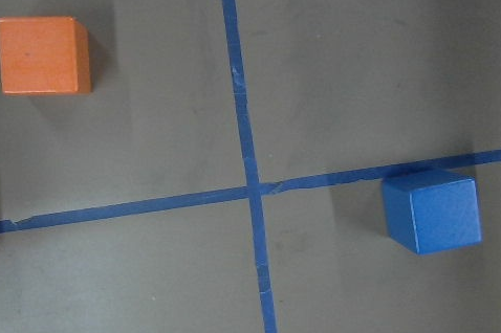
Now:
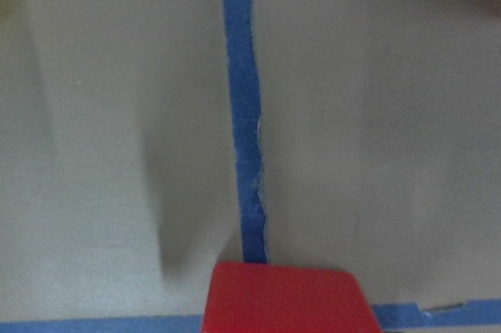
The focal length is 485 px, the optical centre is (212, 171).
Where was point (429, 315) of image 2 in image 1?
[16, 225]
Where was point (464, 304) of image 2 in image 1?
[32, 218]
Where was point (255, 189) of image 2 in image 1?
out of view
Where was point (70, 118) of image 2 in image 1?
out of view
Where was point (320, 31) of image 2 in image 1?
out of view
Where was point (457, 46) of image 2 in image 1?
[7, 105]
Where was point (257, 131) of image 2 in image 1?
out of view
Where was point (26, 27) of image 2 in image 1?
out of view
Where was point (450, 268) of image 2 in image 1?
[23, 202]
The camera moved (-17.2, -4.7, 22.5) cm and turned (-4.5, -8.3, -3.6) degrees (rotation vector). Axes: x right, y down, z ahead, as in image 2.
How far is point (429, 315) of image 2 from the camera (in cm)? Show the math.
Match in image 1: (16, 225)
Lens distortion: small
Corrected for the turn = (16, 225) rotated by (4.5, 8.3, 3.6) degrees = (93, 175)
Shift in x = 93 - 429 = -336 px
Pixels from centre = 93 - 212 = -119 px
Depth = (focal length * move right - pixels from centre * move ahead) / shift = (485 * (-17.2) - (-119) * 22.5) / (-336) = (-8342 - (-2677.5)) / (-336) = -5664.5 / (-336) = 16.9 cm
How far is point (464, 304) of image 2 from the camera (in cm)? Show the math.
Match in image 1: (32, 218)
Lens distortion: small
Corrected for the turn = (32, 218) rotated by (4.5, 8.3, 3.6) degrees = (108, 170)
Shift in x = 108 - 464 = -356 px
Pixels from centre = 108 - 212 = -104 px
Depth = (focal length * move right - pixels from centre * move ahead) / shift = (485 * (-17.2) - (-104) * 22.5) / (-356) = (-8342 - (-2340)) / (-356) = -6002 / (-356) = 16.9 cm
